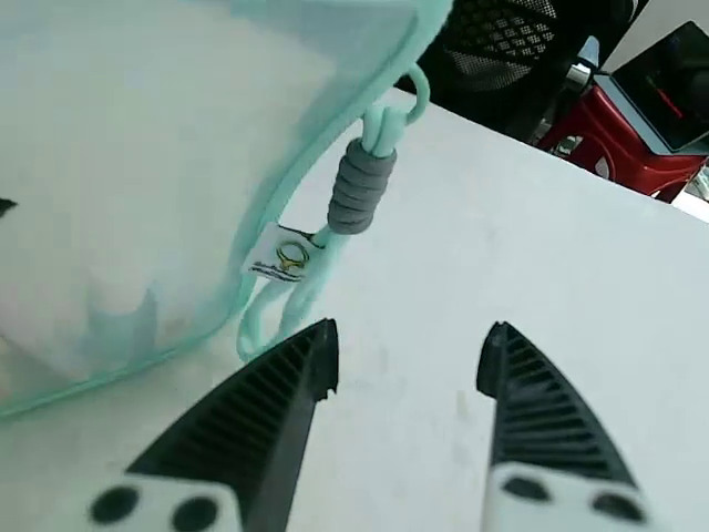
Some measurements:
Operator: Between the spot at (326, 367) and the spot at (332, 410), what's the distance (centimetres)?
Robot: Around 13.0 centimetres
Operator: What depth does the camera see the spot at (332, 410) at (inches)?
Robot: Around 9.8 inches
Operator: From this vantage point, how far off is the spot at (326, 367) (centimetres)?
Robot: Around 12.6 centimetres
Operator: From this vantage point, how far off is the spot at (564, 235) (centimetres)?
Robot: Around 37.2 centimetres
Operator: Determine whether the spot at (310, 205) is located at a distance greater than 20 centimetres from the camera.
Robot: Yes
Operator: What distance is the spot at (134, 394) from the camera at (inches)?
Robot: Around 8.9 inches
